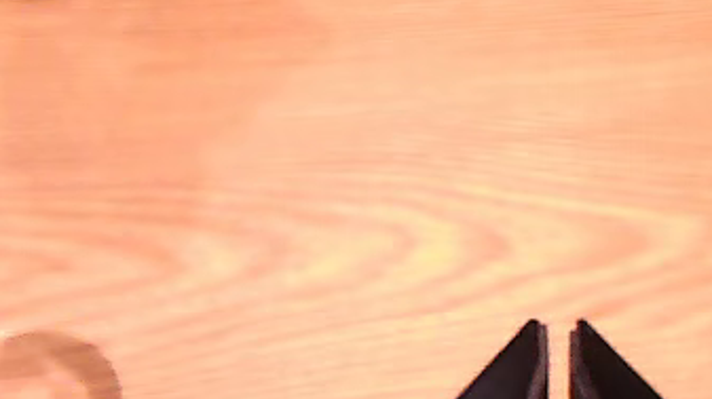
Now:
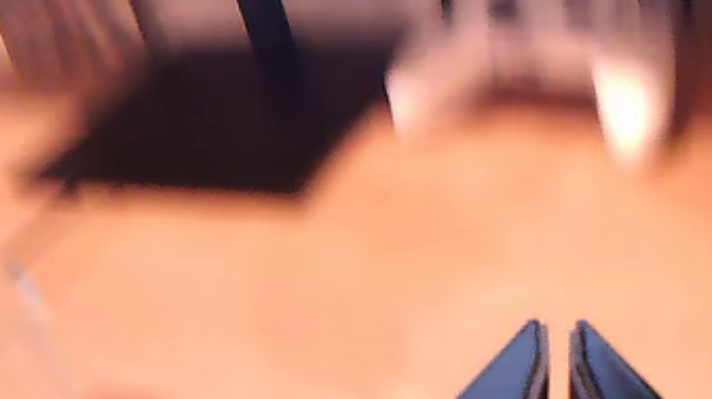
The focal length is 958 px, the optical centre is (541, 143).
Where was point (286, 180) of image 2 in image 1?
out of view
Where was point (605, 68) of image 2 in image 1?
out of view
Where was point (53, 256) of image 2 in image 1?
out of view
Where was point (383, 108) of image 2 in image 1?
out of view
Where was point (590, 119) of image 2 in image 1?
out of view
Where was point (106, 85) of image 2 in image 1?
out of view
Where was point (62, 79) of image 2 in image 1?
out of view
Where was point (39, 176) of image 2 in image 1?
out of view
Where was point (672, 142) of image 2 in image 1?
out of view
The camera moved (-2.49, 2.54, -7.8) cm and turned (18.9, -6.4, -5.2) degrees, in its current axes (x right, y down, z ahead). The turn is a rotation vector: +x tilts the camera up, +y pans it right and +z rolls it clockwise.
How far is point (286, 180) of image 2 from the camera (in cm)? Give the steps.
In image 1: out of view, so can't triangulate
Depth ≈ 48.6 cm
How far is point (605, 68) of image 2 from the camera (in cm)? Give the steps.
In image 1: out of view, so can't triangulate
Depth ≈ 46.7 cm
